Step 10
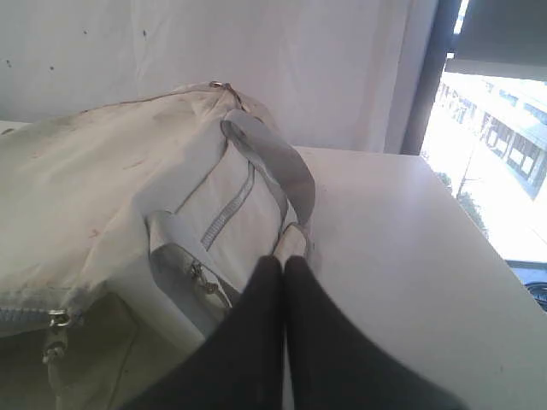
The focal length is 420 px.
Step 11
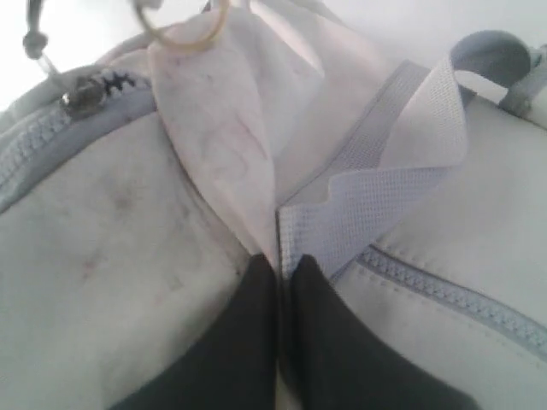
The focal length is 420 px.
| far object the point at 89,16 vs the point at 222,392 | The point at 89,16. |
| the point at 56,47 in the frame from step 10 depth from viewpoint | 728 mm. |
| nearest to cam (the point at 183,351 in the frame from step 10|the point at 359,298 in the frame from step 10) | The point at 183,351 in the frame from step 10. |
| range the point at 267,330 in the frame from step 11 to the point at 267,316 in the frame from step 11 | 5 mm. |
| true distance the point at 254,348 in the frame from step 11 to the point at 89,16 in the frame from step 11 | 387 mm. |
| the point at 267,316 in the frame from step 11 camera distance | 85 mm. |
